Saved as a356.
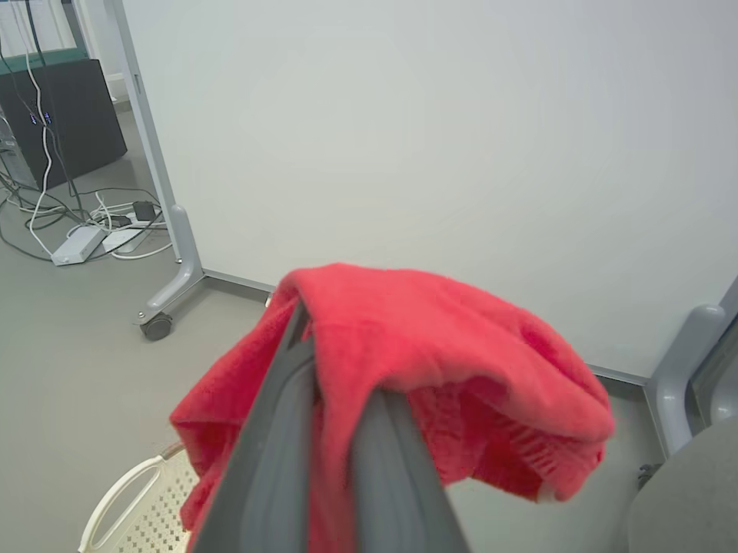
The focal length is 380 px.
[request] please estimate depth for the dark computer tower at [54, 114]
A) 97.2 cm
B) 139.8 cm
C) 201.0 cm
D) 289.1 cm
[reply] B
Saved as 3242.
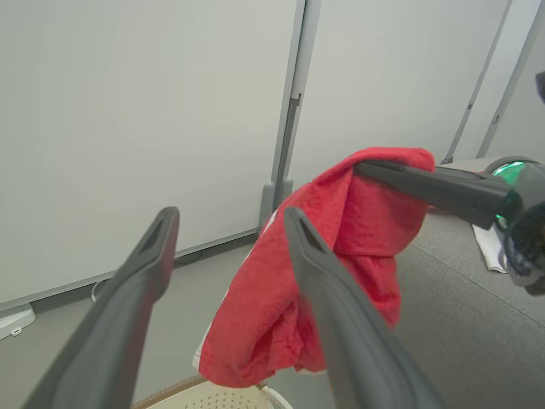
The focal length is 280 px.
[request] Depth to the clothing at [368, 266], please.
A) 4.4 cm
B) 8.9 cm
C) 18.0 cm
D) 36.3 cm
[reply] C
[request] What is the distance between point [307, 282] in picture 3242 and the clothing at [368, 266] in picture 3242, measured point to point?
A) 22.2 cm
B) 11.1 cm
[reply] B
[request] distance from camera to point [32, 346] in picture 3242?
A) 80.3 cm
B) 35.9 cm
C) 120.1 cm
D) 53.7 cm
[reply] D
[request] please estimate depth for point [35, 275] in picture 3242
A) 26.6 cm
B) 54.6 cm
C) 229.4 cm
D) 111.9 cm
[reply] B
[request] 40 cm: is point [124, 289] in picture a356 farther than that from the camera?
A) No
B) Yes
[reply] B
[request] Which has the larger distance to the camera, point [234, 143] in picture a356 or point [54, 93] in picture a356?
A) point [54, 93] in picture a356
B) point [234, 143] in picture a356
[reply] A
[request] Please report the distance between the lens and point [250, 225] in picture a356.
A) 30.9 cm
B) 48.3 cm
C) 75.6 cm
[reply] C
